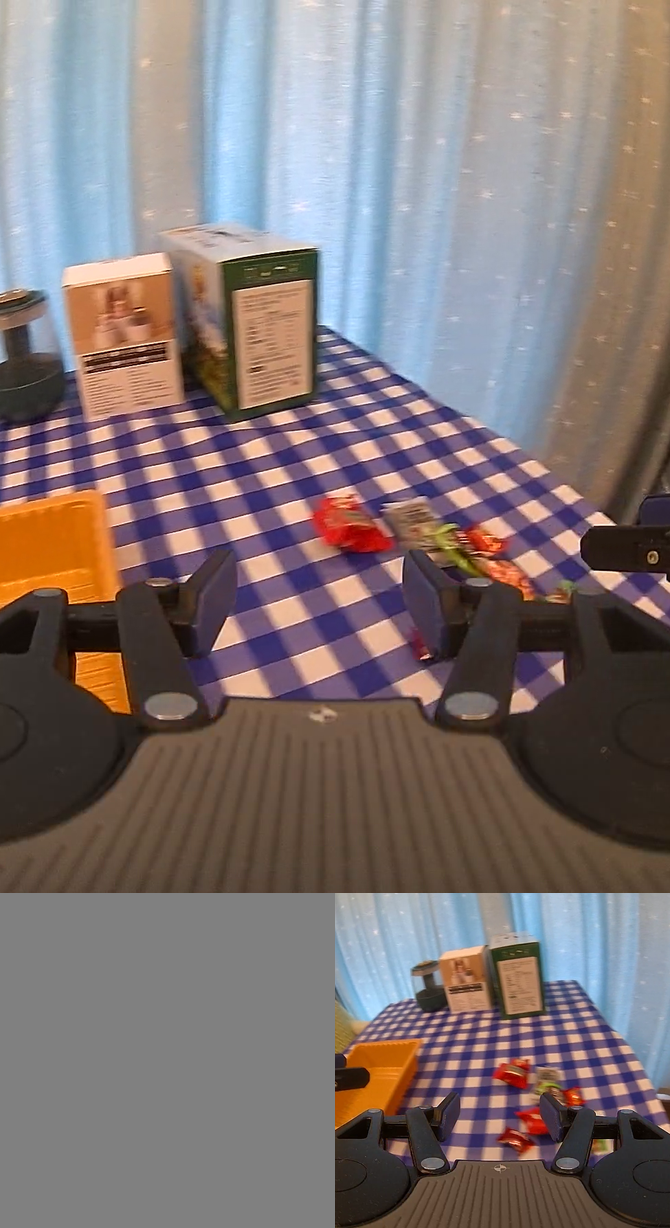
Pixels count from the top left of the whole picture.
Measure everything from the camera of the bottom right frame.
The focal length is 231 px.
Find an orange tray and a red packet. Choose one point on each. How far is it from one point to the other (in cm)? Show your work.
Orange tray: at (387, 1050), depth ~ 52.1 cm
Red packet: at (512, 1074), depth ~ 41.9 cm
Offset in the image plane ~ 30.4 cm
Depth offset = 52.1 - 41.9 = 10.2 cm
Straight-line distance = sqrt(offset in the image plane**2 + depth offset**2) = sqrt(30.4**2 + 10.2**2) = 32.1 cm
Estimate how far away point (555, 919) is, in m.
0.714
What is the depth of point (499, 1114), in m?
0.384
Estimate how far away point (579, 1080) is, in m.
0.415
